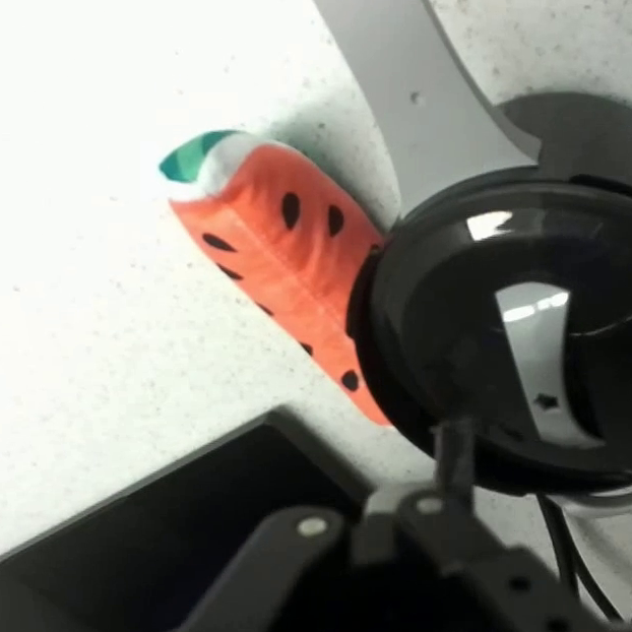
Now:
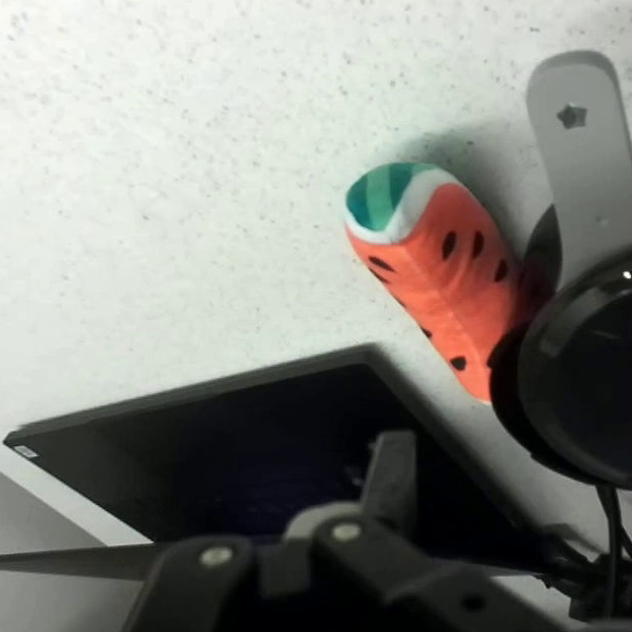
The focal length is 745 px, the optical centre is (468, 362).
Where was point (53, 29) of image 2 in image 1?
out of view
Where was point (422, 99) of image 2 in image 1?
[260, 83]
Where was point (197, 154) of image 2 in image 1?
[52, 201]
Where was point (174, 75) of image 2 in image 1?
[11, 110]
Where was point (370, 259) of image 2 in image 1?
[205, 240]
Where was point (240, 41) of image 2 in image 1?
[67, 54]
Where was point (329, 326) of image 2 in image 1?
[231, 391]
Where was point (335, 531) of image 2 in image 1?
on the gripper
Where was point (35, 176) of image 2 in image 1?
out of view
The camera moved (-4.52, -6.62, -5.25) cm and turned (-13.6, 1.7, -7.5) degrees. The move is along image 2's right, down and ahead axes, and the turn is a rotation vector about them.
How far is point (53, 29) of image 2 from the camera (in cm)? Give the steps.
Same point in image 1: out of view, so can't triangulate
Depth by eye: about 29.3 cm
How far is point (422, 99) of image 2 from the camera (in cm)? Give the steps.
Same point in image 1: (260, 83)
Lens distortion: small
Corrected for the turn = (260, 83) rotated by (13.6, -1.7, 7.5) degrees = (262, -178)
Disparity in y = -178 - 99 = -277 px
Pixels from centre = -178 - 362 = -540 px
Depth = (focal length * move down - pixels from centre * move ahead) / disparity = (745 * (-6.62) - (-540) * (-5.25)) / (-277) = (-4931.9 - 2835) / (-277) = -7766.9 / (-277) = 28.0 cm
